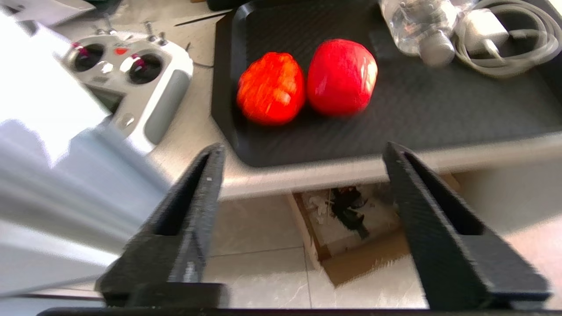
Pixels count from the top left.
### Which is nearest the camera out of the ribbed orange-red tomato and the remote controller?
The ribbed orange-red tomato

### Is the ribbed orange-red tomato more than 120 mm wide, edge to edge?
Nope

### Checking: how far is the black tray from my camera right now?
348 mm

